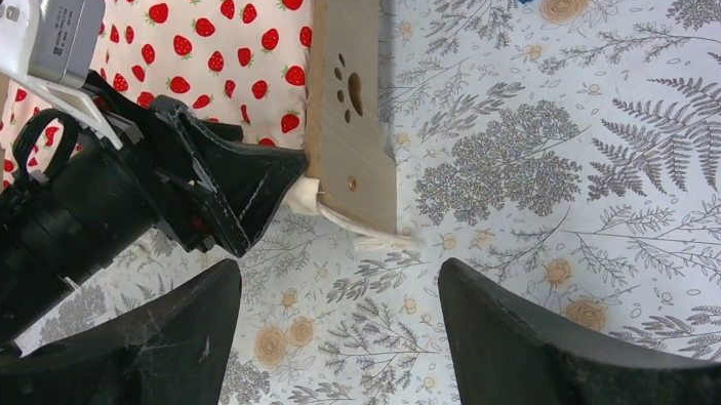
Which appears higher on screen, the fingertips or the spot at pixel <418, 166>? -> the spot at pixel <418, 166>
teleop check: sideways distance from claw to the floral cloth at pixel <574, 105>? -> right: 20.3 cm
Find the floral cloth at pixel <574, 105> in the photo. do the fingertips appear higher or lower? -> lower
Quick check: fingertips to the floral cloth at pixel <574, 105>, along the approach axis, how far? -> approx. 23.5 cm
